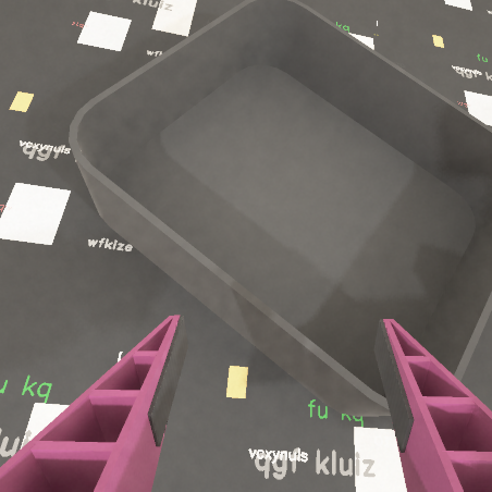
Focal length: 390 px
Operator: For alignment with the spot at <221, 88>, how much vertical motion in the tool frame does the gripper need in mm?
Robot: Up by 37 mm.
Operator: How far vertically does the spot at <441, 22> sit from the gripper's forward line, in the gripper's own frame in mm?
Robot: Up by 74 mm.
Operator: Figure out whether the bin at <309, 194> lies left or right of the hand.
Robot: Right.
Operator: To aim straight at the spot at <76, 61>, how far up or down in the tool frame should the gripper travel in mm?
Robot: Up by 55 mm.
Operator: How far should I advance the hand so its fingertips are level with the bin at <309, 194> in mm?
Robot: 143 mm.
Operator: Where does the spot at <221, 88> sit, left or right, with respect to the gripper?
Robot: Left.
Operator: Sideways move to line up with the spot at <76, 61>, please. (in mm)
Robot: Left by 145 mm.
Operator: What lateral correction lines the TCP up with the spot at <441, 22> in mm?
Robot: Right by 152 mm.
